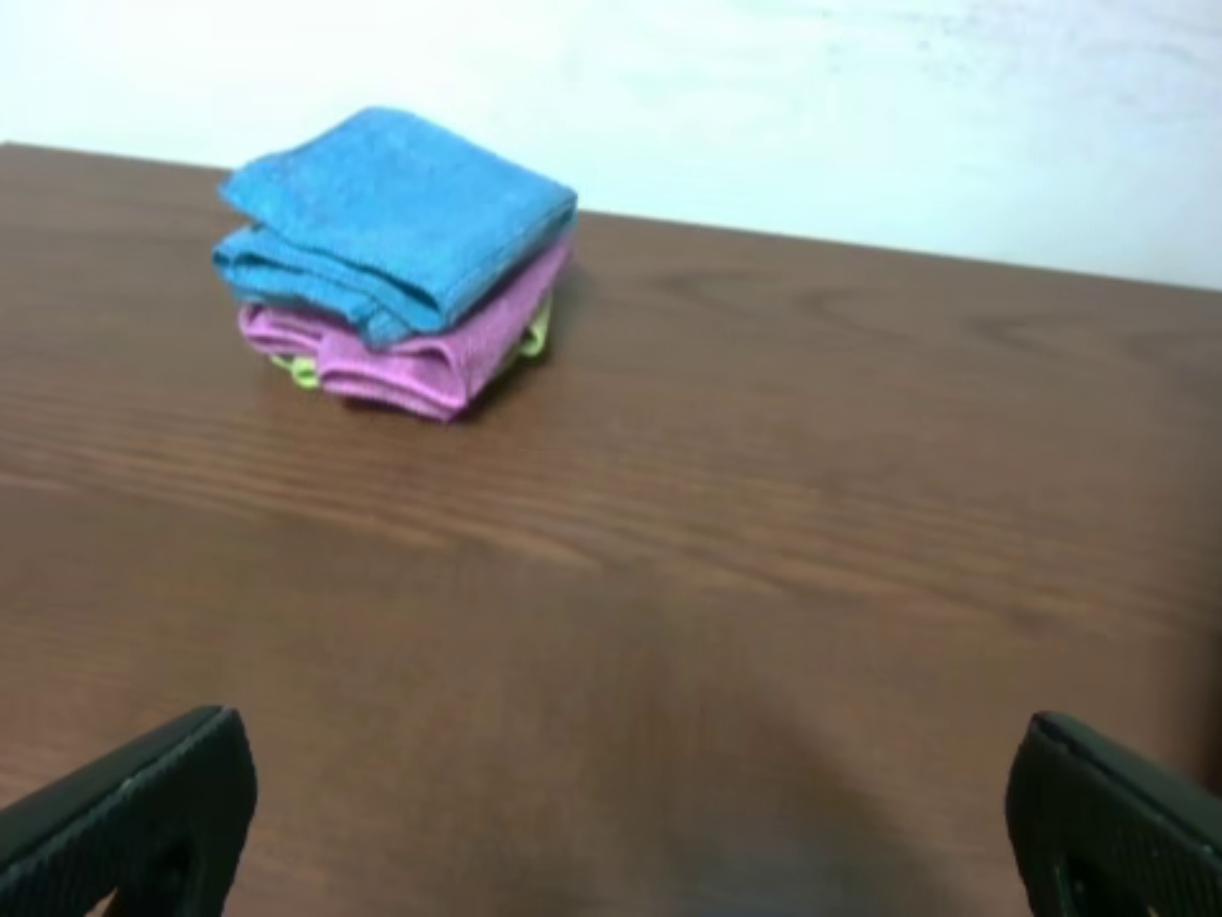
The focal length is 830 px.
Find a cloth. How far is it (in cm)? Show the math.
Position in the image: (400, 217)
Edge pixels: (238, 174), (505, 273)
Apparent span = √((505 - 238)² + (273 - 174)²) = 285 px
Actual span ≈ 12.8 cm
Distance = focal length × actual span / apparent span = 830 × 12.8 / 285 = 37.3 cm
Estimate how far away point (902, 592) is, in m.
0.33
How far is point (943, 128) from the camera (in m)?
0.56
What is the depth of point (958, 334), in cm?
50.2
